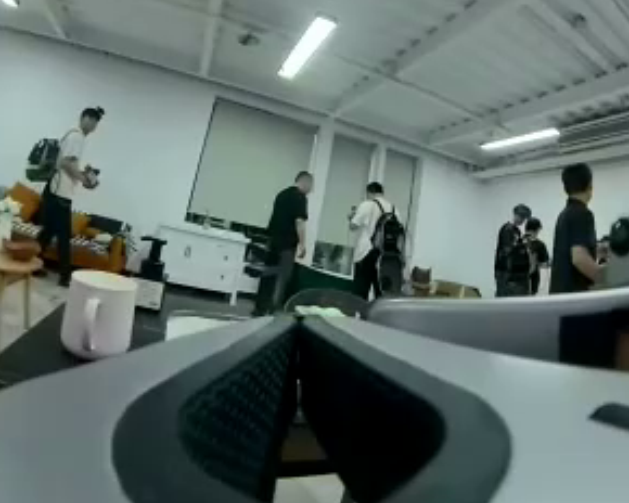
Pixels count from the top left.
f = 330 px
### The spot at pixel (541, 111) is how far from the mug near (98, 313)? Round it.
Approximately 4.3 m

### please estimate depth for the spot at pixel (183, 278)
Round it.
Approximately 3.5 m

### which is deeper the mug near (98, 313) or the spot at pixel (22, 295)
The spot at pixel (22, 295)

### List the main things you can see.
People, backpacks, a mug, a white cabinet, an orange sofa, window blinds, ceiling lights, gripper jaws

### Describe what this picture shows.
Seen past a gripper's dark jaws, several people, some with backpacks, stand around a white-walled room with furniture, covered windows and bright ceiling lights.

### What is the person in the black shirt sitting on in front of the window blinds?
Nothing, that person is standing.

